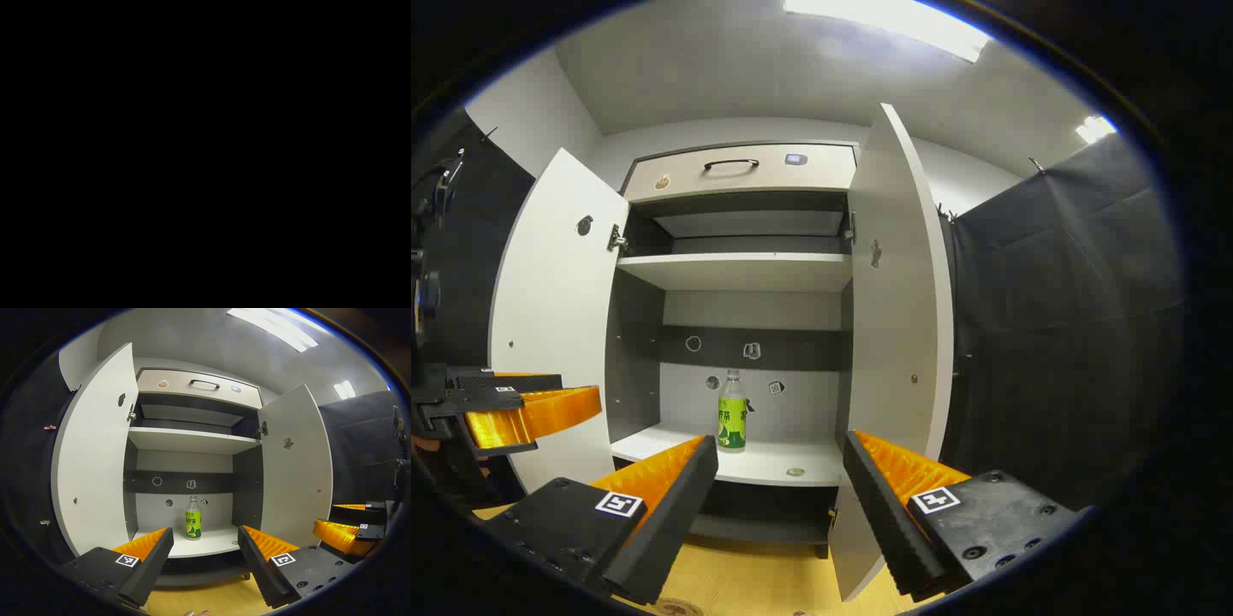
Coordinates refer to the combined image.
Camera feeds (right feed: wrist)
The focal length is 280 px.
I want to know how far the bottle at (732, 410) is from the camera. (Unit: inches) Estimated at 19.6 in.
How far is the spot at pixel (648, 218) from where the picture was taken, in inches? Roughly 21.1 in from the viewpoint.
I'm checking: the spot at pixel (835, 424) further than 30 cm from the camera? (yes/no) Yes
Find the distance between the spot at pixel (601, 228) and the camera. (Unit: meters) Somewhere near 0.364 m.
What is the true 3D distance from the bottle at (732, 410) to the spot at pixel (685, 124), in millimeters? I get 2498 mm.
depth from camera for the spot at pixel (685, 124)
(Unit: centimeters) It's roughly 161.8 cm from the lens.
